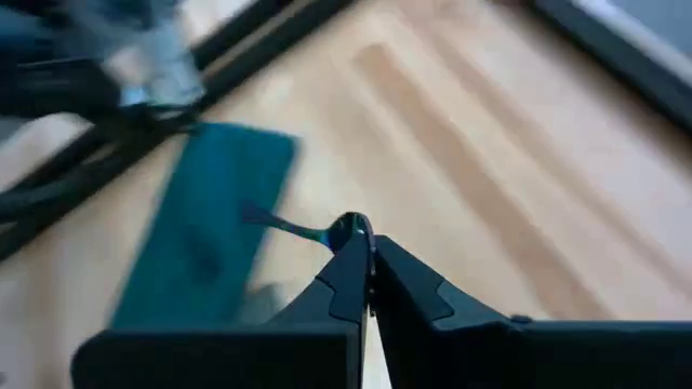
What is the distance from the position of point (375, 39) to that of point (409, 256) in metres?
0.300

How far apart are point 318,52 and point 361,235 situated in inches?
11.72

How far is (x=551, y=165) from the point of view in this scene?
246 mm

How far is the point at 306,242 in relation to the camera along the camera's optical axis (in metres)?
0.284

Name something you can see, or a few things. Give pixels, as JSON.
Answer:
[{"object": "utensil", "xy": [344, 229]}]

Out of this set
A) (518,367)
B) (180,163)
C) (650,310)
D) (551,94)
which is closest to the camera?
(518,367)

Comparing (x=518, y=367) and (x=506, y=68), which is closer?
(x=518, y=367)

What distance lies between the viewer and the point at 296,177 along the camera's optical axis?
308 millimetres

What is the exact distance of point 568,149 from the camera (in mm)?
247

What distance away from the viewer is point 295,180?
1.009ft

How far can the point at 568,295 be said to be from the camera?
21.6 centimetres

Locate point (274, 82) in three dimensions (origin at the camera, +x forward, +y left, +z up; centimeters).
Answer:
(35.6, 7.4, 11.6)

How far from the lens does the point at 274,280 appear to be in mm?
281

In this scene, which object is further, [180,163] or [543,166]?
[180,163]

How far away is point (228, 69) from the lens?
361 millimetres

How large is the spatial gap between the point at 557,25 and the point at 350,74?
17.7 centimetres

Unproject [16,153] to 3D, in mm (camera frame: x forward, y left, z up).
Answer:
(414, 395, 50)

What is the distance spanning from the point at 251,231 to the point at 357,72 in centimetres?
17.6
